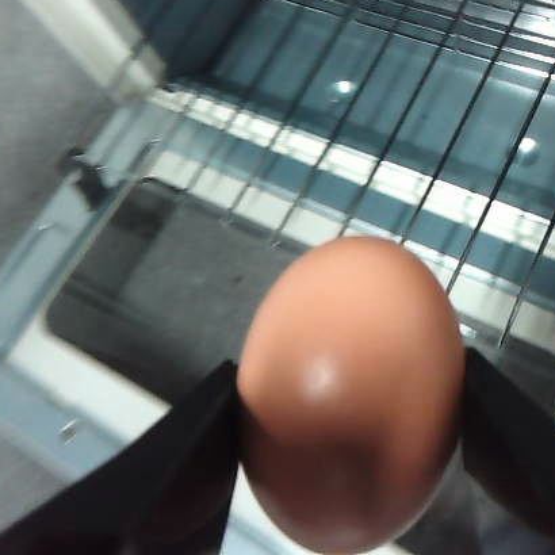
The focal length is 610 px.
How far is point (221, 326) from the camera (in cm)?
31.2
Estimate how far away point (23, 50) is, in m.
0.424
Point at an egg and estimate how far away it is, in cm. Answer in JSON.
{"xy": [352, 362], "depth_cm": 10.0}
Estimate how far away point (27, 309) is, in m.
0.336
